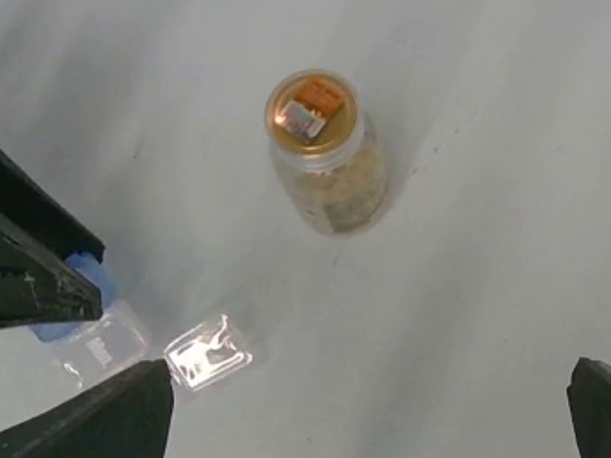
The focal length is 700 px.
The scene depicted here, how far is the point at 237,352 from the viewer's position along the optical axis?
0.359m

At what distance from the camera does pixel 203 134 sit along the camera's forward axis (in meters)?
0.398

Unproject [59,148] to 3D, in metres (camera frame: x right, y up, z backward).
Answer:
(-0.138, 0.045, -0.414)

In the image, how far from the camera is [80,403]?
11.8 centimetres

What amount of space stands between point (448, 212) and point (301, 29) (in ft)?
0.448

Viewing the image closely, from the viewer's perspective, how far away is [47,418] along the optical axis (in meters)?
0.111

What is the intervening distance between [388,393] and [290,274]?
8.0cm

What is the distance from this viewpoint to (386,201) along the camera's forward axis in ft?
1.197

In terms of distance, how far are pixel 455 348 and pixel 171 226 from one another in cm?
16.6

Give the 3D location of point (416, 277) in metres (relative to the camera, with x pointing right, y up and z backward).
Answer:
(0.057, -0.025, -0.351)

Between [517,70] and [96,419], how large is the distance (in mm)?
320

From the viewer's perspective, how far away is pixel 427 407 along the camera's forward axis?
0.331 metres

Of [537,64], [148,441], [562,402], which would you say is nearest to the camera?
[148,441]

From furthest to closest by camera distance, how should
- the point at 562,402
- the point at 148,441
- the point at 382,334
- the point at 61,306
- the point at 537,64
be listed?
the point at 537,64, the point at 382,334, the point at 562,402, the point at 61,306, the point at 148,441

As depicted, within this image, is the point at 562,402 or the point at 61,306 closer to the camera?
the point at 61,306

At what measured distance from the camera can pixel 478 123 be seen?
368 millimetres

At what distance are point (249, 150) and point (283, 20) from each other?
0.261 feet

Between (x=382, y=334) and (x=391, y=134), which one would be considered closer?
(x=382, y=334)

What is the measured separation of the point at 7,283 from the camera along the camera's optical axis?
279mm

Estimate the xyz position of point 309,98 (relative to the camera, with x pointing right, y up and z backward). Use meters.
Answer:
(0.002, 0.052, -0.285)

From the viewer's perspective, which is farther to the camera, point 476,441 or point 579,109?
point 579,109

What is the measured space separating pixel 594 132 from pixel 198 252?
0.218 m

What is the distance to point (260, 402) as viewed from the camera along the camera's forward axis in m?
0.349
